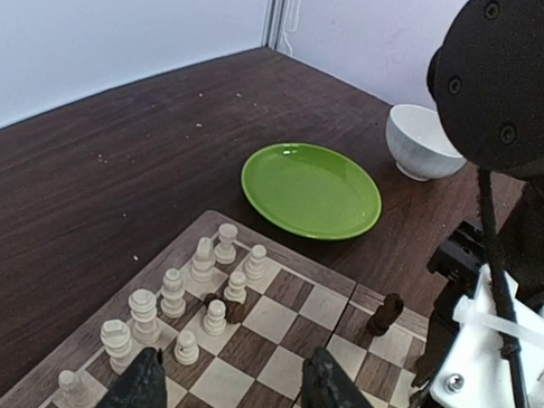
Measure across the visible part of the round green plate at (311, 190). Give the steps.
True span ≈ 15.0 cm
Edges: (243, 168), (380, 214)
Apparent span = √((380 − 243)² + (214 − 168)²) = 145 px
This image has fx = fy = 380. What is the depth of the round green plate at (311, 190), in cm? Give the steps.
Distance = focal length × true span / apparent span = 380 × 15.0 / 145 = 39.3 cm
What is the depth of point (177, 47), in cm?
64.0
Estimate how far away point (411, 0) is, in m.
0.576
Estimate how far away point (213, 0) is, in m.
0.644
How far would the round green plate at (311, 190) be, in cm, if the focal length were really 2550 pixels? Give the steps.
Distance = focal length × true span / apparent span = 2550 × 15.0 / 145 = 263.8 cm
